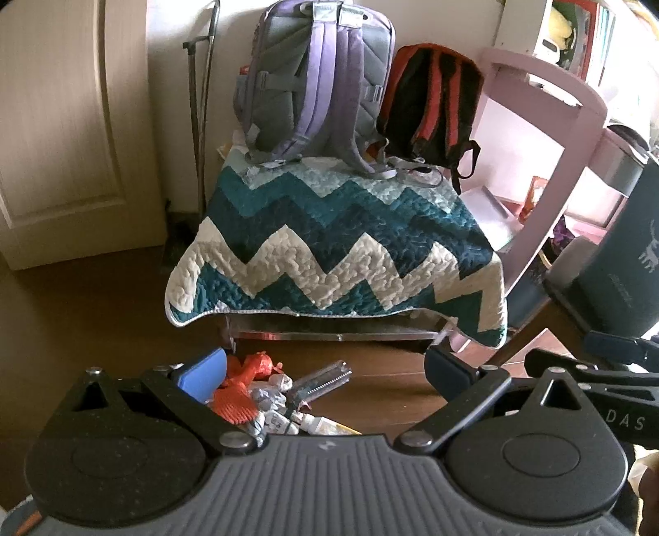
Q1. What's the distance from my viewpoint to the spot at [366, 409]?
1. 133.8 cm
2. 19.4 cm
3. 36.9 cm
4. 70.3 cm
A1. 4.

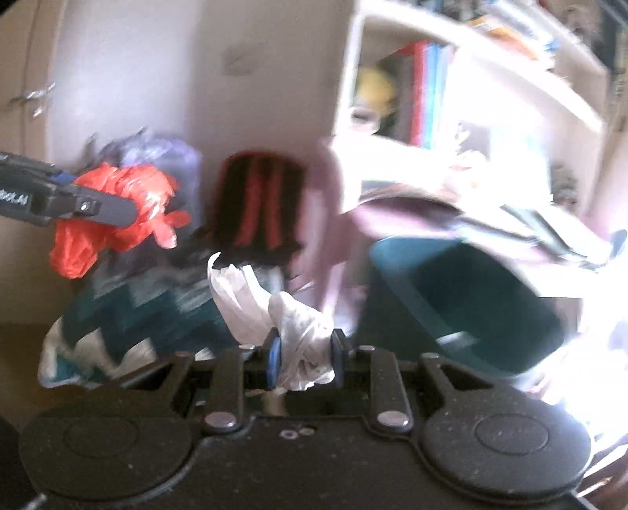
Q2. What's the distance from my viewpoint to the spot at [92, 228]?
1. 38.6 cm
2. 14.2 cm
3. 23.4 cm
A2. 2.

